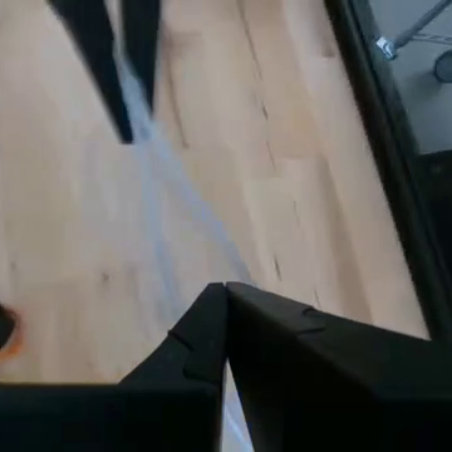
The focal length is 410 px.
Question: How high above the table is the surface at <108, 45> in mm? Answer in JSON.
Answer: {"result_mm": 184}

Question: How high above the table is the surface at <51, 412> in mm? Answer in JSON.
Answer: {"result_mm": 228}

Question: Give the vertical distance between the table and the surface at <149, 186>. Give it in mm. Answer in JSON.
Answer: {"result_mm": 0}

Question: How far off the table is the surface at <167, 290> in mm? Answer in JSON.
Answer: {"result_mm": 0}

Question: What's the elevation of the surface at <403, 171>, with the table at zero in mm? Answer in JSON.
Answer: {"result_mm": 17}

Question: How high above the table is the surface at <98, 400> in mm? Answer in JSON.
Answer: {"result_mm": 230}

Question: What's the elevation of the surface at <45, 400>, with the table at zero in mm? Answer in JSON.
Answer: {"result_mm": 228}

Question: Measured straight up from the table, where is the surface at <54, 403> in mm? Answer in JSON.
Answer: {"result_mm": 228}

